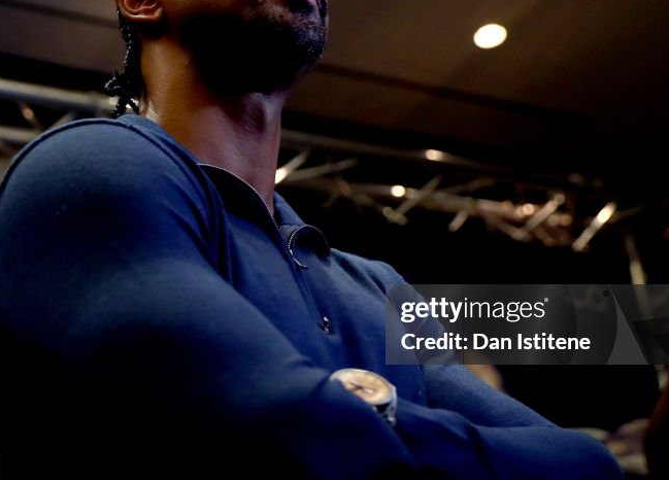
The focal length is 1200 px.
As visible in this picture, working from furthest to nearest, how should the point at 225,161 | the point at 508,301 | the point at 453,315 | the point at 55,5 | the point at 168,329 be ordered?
the point at 55,5
the point at 508,301
the point at 453,315
the point at 225,161
the point at 168,329

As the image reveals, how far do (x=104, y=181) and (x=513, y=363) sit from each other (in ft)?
15.2

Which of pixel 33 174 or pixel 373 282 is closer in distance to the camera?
pixel 33 174

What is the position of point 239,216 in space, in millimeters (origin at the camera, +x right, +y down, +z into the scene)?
(-91, -22, 1156)

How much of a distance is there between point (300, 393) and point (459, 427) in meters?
0.20

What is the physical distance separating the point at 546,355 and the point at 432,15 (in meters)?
1.65

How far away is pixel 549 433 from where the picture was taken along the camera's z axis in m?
1.09

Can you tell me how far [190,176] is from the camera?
105cm

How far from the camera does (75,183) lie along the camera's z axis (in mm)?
941

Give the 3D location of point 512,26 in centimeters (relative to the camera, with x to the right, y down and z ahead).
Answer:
(80, -96, 540)

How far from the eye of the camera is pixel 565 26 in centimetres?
542

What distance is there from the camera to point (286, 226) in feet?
4.15

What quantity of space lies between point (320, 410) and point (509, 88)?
517cm

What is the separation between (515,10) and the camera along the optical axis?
530cm

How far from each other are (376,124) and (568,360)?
188cm

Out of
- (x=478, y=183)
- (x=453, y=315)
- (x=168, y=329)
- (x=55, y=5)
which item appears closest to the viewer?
(x=168, y=329)

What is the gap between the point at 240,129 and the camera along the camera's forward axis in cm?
132

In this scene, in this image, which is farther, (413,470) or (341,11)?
(341,11)

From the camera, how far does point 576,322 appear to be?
2187 mm

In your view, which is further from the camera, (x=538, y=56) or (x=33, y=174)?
(x=538, y=56)

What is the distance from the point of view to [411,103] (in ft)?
19.5

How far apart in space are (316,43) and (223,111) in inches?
5.3

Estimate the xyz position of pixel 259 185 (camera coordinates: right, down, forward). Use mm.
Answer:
(-82, -59, 1313)
